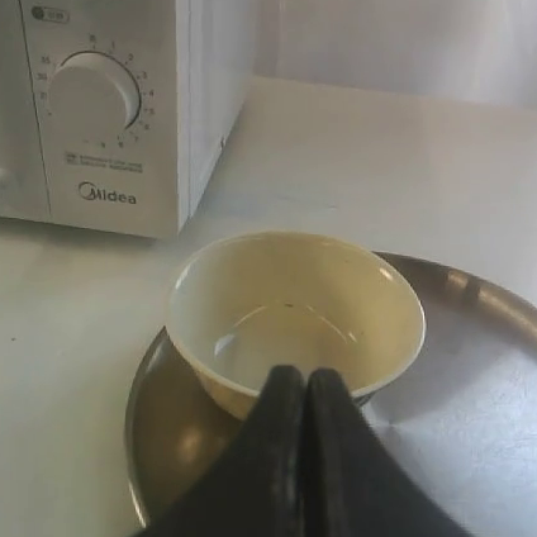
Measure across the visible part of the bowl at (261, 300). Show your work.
Real size ≈ 12.1 cm
Edges: (168, 336), (420, 304)
Apparent size = √((420 − 168)² + (336 − 304)²) = 254 px
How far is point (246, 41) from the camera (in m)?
0.585
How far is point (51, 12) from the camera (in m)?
0.311
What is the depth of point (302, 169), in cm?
54.1
